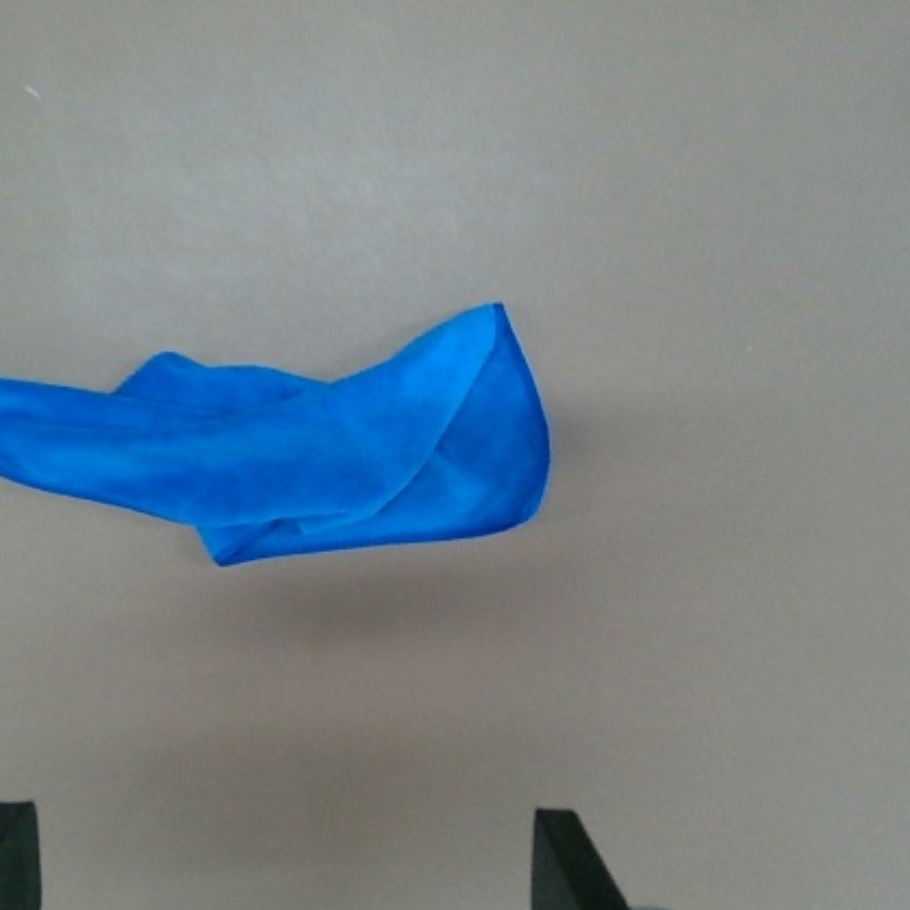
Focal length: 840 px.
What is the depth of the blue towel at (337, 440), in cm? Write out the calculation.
Real size ≈ 28.3 cm
Edges: (18, 482), (543, 413)
Apparent size = √((543 − 18)² + (482 − 413)²) = 530 px
Depth = focal length × real size / apparent size = 840 × 28.3 / 530 = 44.9 cm
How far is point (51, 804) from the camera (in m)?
0.51
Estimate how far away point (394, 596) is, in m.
0.48
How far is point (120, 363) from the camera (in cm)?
45.2
